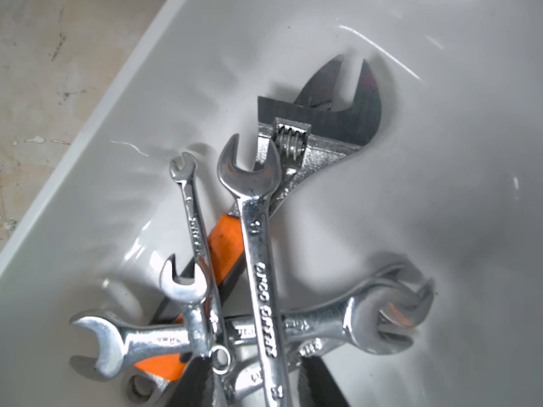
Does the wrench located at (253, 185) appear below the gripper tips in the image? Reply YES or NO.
NO
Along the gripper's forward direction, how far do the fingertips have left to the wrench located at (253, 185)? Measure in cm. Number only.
6.9
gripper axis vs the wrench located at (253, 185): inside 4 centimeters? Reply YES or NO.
YES
